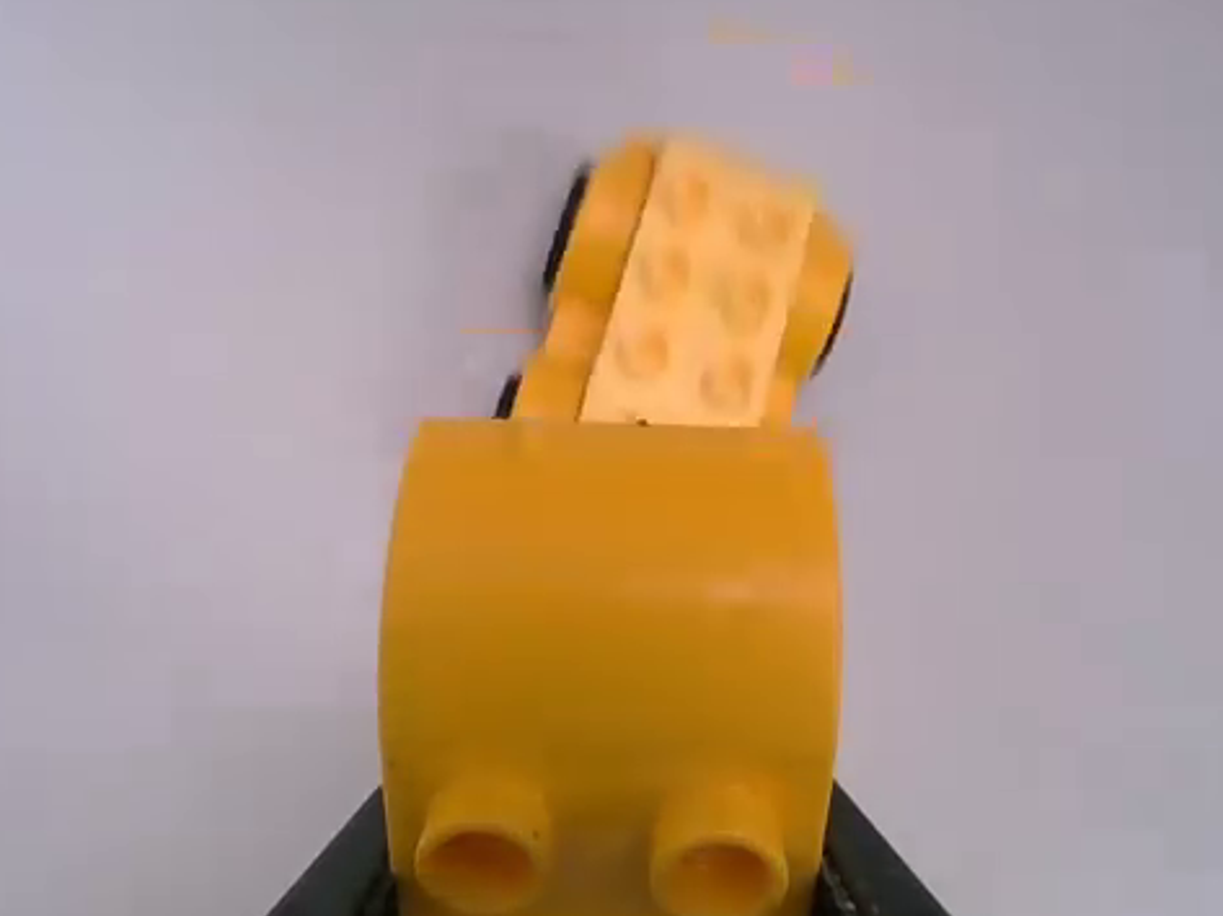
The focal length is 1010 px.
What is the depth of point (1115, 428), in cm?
24.6
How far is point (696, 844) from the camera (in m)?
0.071
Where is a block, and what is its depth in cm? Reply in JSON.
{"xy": [611, 658], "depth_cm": 7.2}
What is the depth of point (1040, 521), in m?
0.235
